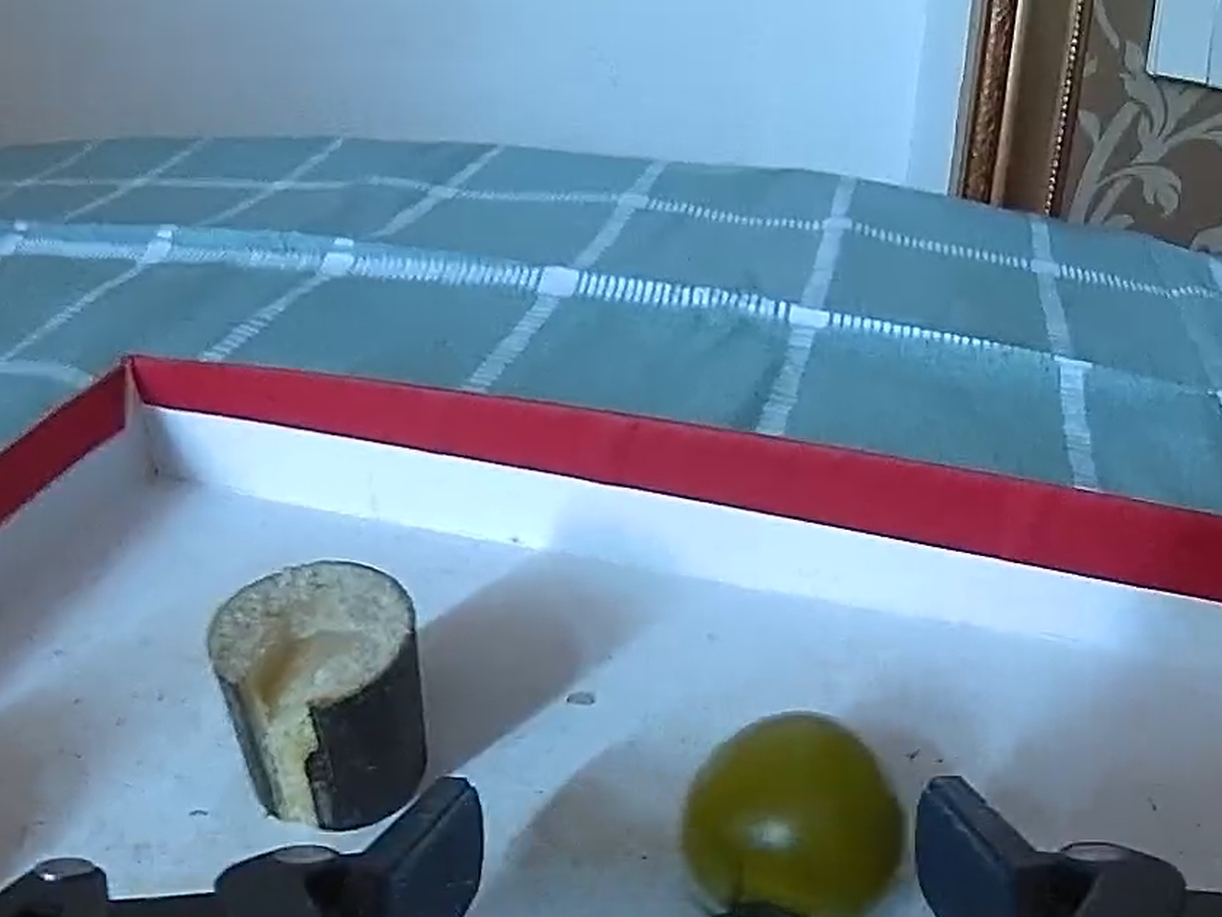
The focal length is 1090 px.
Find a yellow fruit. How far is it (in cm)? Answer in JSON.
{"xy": [787, 828], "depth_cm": 15.1}
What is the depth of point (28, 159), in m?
0.531
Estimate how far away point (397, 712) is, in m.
0.169
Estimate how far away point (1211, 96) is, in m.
0.657
